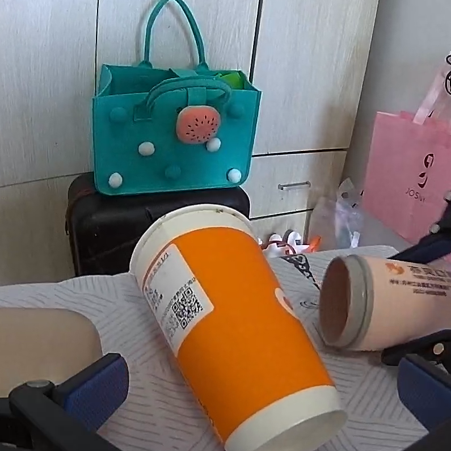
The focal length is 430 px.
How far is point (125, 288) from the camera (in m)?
0.292
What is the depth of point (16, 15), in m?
0.578
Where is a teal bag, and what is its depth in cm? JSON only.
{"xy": [167, 130], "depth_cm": 66.2}
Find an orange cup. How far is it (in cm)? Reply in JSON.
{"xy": [249, 360], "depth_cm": 18.1}
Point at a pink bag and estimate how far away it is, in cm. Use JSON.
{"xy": [422, 158], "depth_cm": 82.9}
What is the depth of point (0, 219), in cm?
77.8
